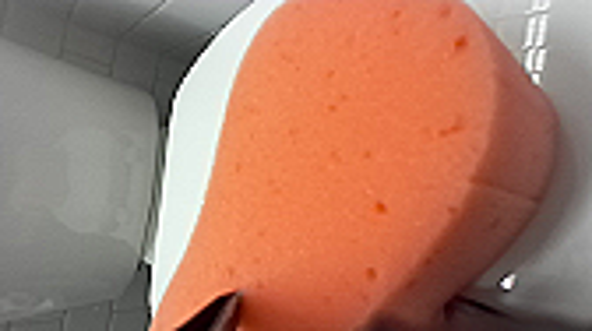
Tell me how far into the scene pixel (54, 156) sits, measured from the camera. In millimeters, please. Approximately 328 mm
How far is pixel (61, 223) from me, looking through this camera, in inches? Approximately 13.0 in
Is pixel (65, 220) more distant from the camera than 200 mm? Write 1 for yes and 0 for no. 1
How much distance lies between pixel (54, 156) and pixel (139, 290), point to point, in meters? Approximately 0.419 m
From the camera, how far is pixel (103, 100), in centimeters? Approximately 35.5 cm
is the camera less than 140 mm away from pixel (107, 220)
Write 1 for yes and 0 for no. 0
